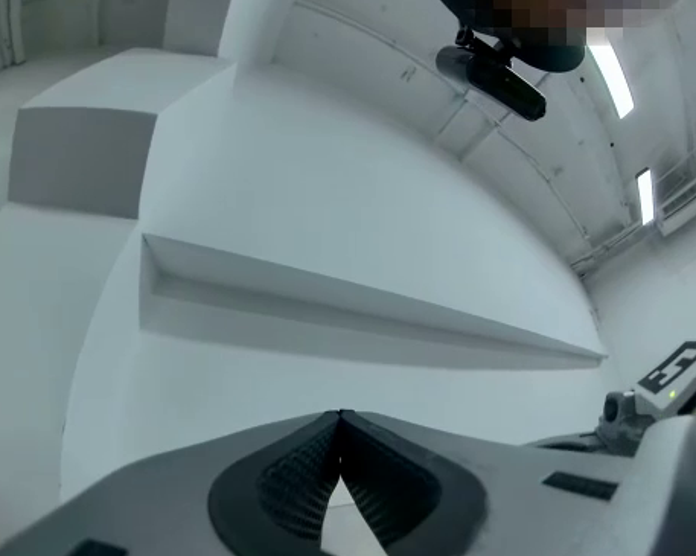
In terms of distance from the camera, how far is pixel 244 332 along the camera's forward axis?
496 mm

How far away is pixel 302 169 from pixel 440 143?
1614 mm

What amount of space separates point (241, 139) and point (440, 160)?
1370mm

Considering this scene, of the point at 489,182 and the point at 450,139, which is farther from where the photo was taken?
the point at 489,182

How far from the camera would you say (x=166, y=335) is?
40.6 cm

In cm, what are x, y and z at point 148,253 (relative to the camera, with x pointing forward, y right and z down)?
(38.3, -41.0, -6.0)

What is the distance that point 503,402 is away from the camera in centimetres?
81.1

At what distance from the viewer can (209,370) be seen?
16.42 inches

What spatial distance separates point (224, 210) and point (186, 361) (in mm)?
337

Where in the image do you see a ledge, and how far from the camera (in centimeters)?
(361,303), 62.2 centimeters

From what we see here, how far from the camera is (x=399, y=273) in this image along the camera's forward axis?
62.2 centimetres

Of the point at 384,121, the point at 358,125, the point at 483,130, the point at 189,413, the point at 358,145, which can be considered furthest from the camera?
the point at 483,130

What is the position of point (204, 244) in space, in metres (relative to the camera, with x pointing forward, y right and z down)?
(0.396, -0.273, -0.069)

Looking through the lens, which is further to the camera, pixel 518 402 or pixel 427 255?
pixel 518 402

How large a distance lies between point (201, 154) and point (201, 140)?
0.185 ft

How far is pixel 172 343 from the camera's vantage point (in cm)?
40.6

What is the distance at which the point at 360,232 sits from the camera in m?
0.629

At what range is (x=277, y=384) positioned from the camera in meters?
0.472
